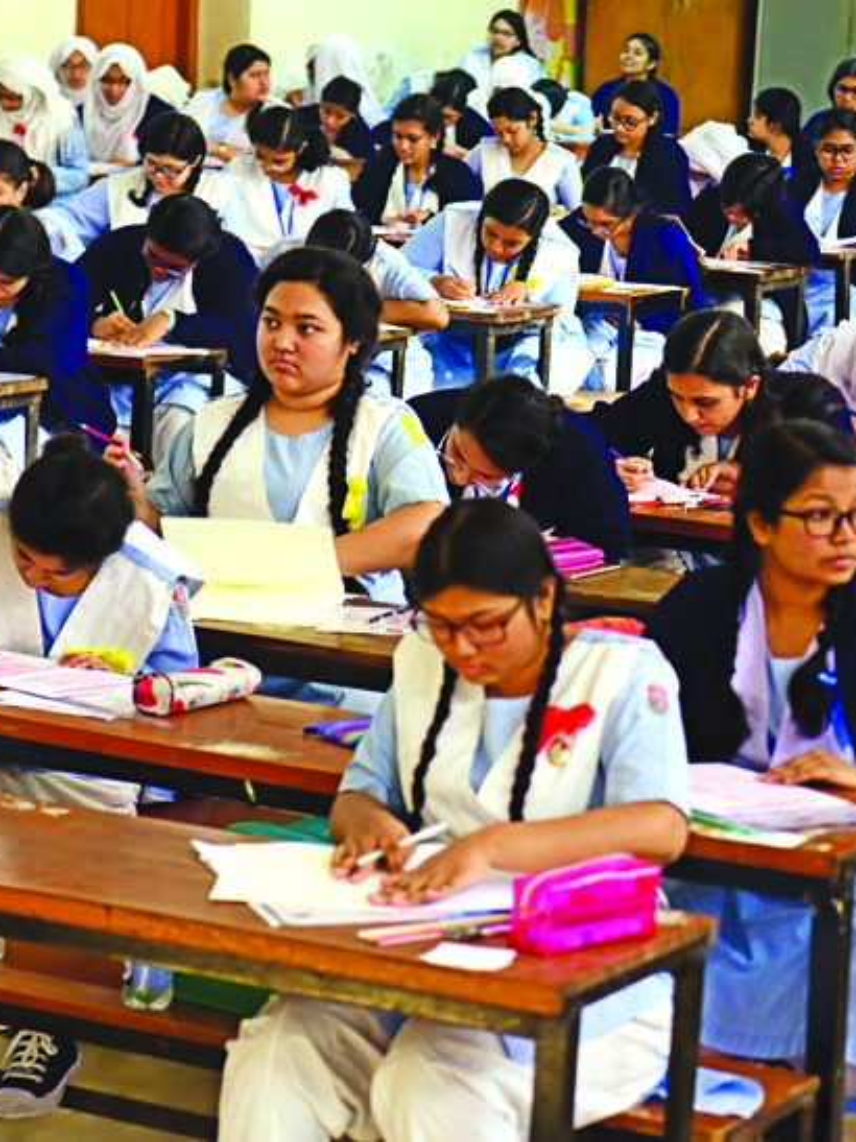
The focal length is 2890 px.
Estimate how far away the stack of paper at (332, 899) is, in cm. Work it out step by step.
Edges: (211, 883), (513, 883)
True span ~ 29.4 cm
Apparent span = 513 - 211 = 302 px
Distance from the camera = focal length * true span / apparent span = 2890 * 29.4 / 302 = 281.3 cm
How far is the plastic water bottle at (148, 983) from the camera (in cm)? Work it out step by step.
Edges: (121, 987), (174, 987)
True span ~ 6.0 cm
Apparent span = 174 - 121 = 53 px
Distance from the camera = focal length * true span / apparent span = 2890 * 6.0 / 53 = 327.2 cm
